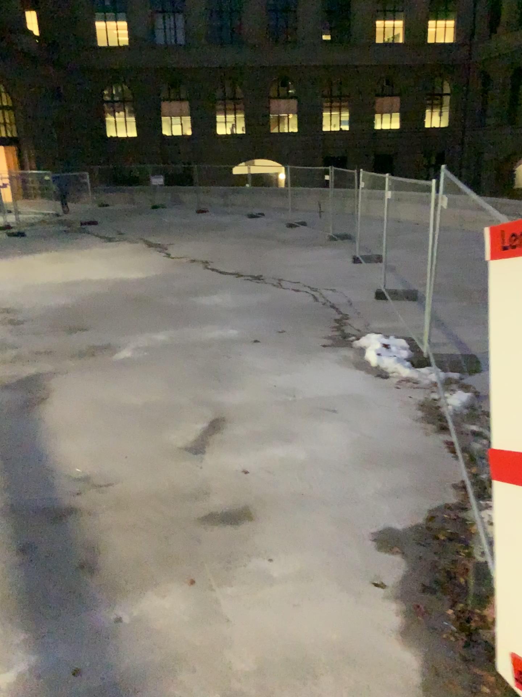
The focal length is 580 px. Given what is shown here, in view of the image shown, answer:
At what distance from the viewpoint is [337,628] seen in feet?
10.0

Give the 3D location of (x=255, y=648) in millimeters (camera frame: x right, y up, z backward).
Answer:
(-22, -1569, -2963)

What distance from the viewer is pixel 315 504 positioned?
4094 millimetres

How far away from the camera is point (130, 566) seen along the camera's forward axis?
3535 mm

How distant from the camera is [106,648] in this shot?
117 inches

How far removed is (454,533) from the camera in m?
3.75

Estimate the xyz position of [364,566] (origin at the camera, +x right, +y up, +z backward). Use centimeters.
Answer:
(63, -136, -349)

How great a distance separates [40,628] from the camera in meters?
3.10

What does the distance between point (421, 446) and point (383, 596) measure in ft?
5.68

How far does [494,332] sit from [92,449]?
348cm

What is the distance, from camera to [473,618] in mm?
3062

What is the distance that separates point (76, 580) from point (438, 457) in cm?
281

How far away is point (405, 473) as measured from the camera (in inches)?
173

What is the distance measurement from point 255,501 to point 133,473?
1022 millimetres

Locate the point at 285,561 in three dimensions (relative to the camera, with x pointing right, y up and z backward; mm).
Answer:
(157, -1351, -3561)

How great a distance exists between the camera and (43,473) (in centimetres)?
452
